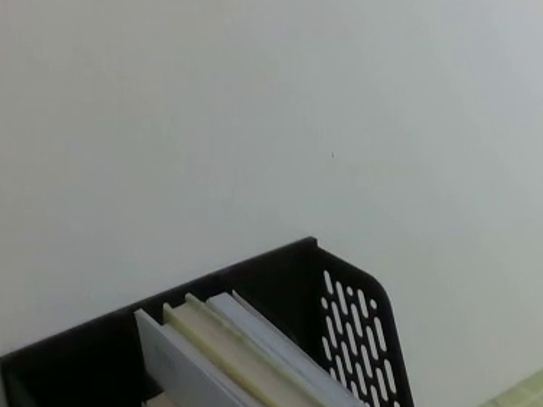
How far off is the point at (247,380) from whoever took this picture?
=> about 20.1 inches
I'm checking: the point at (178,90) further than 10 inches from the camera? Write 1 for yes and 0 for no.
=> 1
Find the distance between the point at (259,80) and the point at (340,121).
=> about 3.3 inches
